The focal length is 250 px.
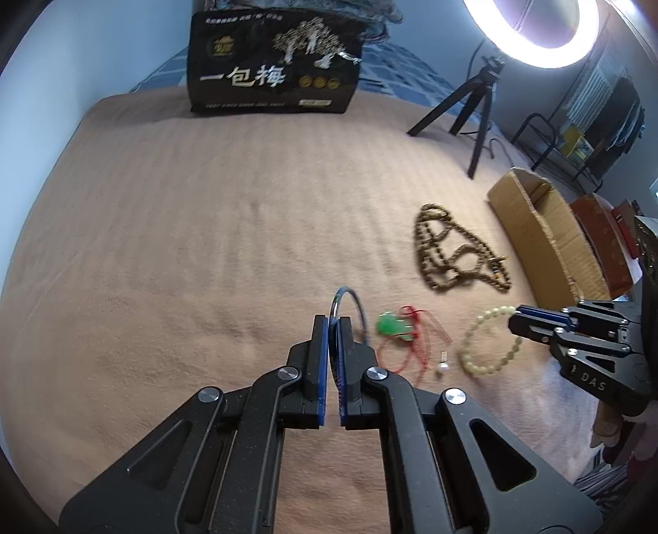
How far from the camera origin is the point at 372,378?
73 mm

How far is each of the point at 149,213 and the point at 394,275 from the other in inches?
9.11

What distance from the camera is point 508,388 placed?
0.177 metres

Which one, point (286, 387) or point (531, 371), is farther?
point (531, 371)

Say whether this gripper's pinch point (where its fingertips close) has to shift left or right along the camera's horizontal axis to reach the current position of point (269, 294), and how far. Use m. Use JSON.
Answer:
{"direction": "left", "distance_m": 0.044}

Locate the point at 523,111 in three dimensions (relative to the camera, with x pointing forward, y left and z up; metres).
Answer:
(1.384, -1.629, 1.248)

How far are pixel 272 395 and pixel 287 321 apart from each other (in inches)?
4.37

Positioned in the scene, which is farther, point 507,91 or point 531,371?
point 507,91

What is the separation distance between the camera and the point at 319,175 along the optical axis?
0.257m

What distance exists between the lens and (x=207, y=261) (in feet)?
0.599

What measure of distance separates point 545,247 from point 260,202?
31.7 centimetres

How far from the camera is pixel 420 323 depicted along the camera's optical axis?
195 millimetres

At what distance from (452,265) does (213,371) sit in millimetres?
220

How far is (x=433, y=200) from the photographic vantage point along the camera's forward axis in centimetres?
28.1

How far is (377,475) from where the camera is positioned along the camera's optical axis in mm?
129

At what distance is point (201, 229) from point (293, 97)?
0.230 meters

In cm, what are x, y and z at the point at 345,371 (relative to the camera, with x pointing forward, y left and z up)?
(8.0, -0.5, -3.8)

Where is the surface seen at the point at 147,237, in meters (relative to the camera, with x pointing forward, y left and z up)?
(0.178, 0.159, 0.019)

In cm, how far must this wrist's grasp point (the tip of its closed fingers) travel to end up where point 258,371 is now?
6.6

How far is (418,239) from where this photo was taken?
0.237m

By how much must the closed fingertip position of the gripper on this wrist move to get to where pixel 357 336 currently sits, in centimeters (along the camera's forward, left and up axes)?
(5.0, -2.0, -2.2)

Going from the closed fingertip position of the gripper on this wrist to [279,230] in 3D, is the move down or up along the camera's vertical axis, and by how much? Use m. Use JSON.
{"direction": "up", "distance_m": 0.059}

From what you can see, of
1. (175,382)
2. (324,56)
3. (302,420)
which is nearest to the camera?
(302,420)

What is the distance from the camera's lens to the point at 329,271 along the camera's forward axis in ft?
0.664

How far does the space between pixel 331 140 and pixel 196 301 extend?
0.246m

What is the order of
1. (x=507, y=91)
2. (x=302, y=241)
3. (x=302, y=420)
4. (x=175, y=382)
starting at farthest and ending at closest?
(x=507, y=91) → (x=302, y=241) → (x=175, y=382) → (x=302, y=420)

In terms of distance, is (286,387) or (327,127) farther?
(327,127)
